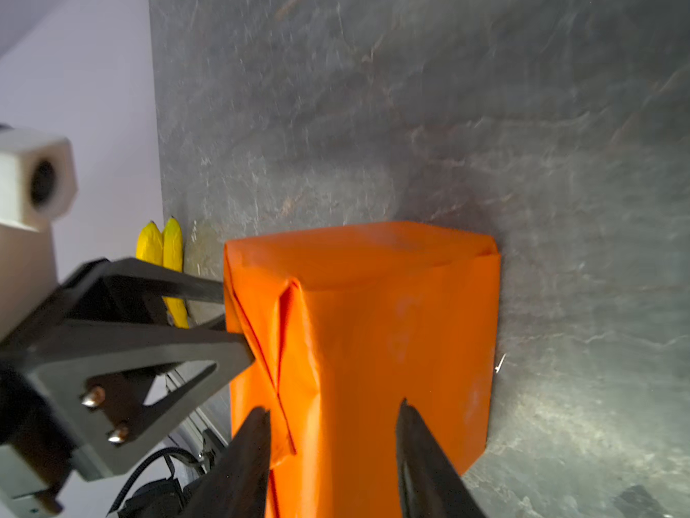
the paper at column 389, row 338 distance to camera - 140mm
shallower of the spot at column 19, row 368 and the spot at column 608, row 92 - The spot at column 19, row 368
dist the paper at column 389, row 338 to the spot at column 608, row 92 - 141mm
the spot at column 250, row 491 depth (from camera) - 78mm
farther item, the spot at column 548, row 59 vs the spot at column 233, row 207 - The spot at column 233, row 207
the spot at column 470, row 246 distance to camera - 183mm
the spot at column 628, row 310 depth (from camera) - 163mm
the spot at column 233, row 207 to the spot at column 628, row 310 dist - 385mm
